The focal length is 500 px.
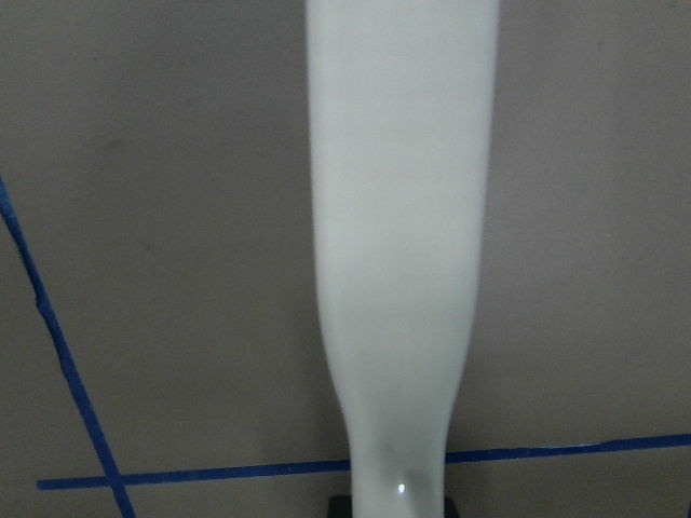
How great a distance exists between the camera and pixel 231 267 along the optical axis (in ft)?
0.93

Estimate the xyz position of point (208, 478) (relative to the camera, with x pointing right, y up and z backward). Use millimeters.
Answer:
(-97, -155, -350)

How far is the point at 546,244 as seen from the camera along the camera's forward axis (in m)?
0.27

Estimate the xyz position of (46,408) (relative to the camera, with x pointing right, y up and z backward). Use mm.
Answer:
(-197, -100, -328)

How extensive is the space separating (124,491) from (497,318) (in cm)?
28.7

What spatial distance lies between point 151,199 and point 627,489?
1.198 ft

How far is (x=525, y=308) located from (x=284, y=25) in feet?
0.66

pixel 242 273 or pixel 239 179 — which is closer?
pixel 239 179

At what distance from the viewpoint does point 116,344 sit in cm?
30.7

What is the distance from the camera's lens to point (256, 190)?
0.27 m

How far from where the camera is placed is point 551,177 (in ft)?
0.85

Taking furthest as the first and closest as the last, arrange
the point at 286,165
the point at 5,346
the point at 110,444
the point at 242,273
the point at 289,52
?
the point at 110,444
the point at 5,346
the point at 242,273
the point at 286,165
the point at 289,52

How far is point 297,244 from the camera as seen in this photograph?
27.8 cm

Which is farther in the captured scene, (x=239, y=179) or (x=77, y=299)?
(x=77, y=299)

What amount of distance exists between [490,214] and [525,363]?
101 mm

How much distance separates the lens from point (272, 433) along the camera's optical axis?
13.07 inches

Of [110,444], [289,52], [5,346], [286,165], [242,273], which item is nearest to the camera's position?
[289,52]

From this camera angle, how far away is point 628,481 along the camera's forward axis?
0.34 m

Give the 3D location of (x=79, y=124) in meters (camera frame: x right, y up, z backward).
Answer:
(-0.136, 0.067, -0.253)

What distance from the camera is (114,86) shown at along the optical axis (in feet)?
0.81

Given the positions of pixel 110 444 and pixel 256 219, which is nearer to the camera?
pixel 256 219

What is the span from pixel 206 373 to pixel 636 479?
0.30m

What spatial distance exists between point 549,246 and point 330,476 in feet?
0.70
